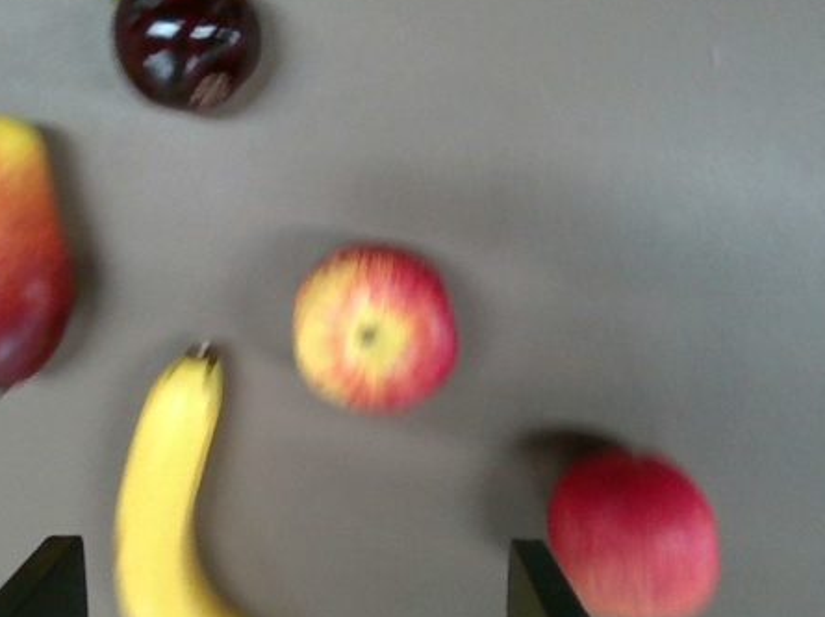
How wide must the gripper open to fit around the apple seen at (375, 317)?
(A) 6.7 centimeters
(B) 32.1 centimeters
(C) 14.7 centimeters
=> (A)
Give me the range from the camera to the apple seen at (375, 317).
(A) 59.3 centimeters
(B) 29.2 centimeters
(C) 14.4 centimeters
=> (B)
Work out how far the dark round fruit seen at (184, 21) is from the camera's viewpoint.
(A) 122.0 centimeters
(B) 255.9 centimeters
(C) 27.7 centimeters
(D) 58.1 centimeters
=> (C)
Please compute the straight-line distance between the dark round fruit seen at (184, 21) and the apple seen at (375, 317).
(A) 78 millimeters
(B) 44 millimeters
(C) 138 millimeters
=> (C)
